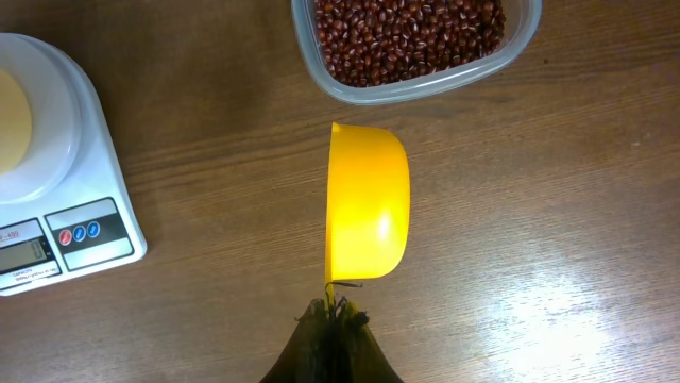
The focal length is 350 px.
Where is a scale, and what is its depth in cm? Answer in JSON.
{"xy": [71, 235], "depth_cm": 31.0}
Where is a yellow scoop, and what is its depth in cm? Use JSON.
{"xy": [369, 189], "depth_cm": 9.7}
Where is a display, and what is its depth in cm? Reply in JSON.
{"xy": [22, 254], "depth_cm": 31.5}
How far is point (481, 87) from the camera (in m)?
0.300
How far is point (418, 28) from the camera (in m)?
0.259
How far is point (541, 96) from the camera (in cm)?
29.8
